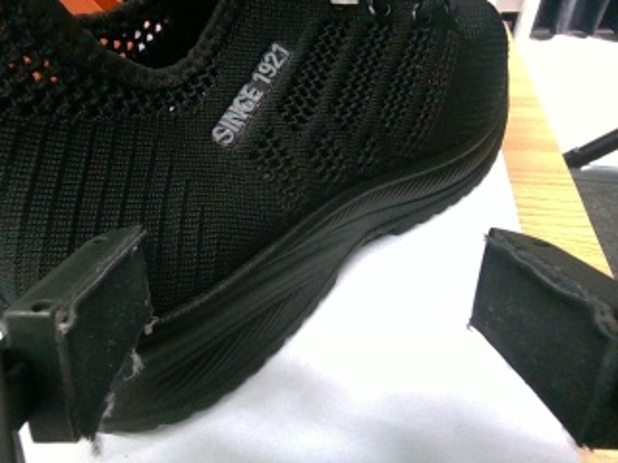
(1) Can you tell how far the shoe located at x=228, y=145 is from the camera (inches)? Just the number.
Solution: 4.6
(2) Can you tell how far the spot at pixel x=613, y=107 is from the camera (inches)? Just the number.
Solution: 58.9
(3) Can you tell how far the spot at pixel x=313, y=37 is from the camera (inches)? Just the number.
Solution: 5.2
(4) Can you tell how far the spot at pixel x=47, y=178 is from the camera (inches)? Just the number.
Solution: 3.7
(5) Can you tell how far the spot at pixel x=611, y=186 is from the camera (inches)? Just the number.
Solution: 46.9
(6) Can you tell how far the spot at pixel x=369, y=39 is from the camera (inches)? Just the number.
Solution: 5.6
